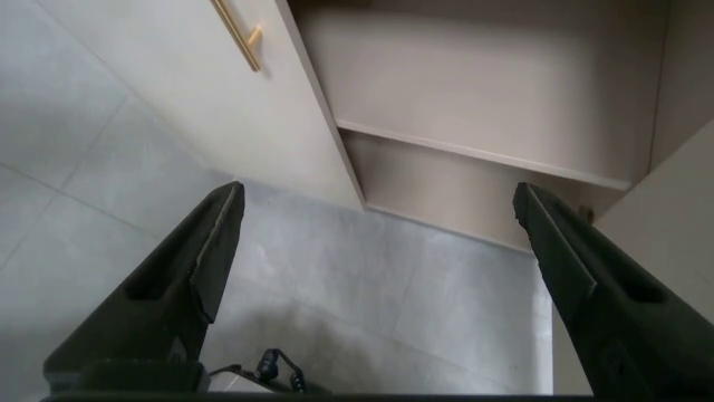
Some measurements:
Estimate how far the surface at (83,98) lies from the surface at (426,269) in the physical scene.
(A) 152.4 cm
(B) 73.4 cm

B

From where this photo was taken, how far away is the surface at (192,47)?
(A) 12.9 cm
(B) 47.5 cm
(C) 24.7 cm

B

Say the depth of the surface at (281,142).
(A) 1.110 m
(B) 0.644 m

B

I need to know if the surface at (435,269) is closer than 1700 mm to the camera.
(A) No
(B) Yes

B

